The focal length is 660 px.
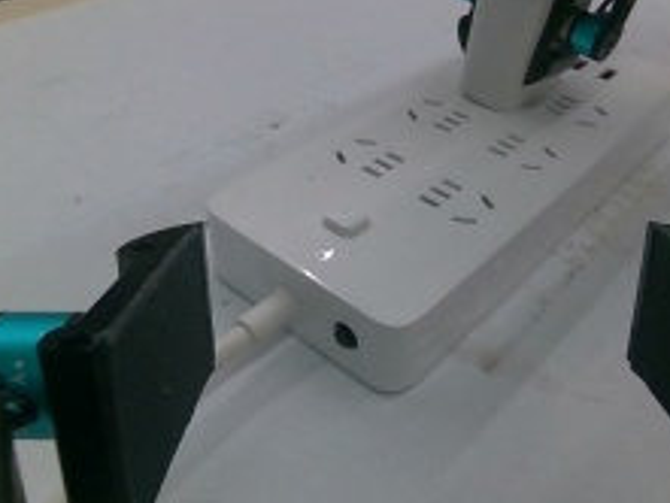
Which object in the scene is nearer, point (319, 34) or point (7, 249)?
point (7, 249)

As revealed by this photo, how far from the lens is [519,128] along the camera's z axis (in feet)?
0.839

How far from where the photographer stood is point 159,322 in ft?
0.290

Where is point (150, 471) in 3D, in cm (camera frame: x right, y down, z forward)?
(-2.3, 2.8, 8.4)

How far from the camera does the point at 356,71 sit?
14.14 inches

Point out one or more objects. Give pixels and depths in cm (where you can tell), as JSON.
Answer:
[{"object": "charger", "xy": [516, 40], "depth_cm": 25.0}, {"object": "white cable", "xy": [244, 331]}, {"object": "strip", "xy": [450, 222], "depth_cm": 21.1}]

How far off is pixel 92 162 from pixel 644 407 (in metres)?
0.237

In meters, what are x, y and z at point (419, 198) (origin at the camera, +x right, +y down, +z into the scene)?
(0.029, -0.018, 0.220)

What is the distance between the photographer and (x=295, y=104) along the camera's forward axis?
13.00 inches

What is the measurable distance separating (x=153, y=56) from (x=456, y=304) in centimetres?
25.8

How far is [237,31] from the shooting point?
0.398 meters

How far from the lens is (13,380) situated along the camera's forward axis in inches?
3.20

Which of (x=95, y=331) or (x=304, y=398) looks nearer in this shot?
(x=95, y=331)

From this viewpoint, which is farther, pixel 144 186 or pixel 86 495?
pixel 144 186

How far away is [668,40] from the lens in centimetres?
39.3

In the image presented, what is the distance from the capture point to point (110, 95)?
0.337 metres

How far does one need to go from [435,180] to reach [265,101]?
0.136 metres

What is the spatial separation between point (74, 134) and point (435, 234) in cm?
18.9
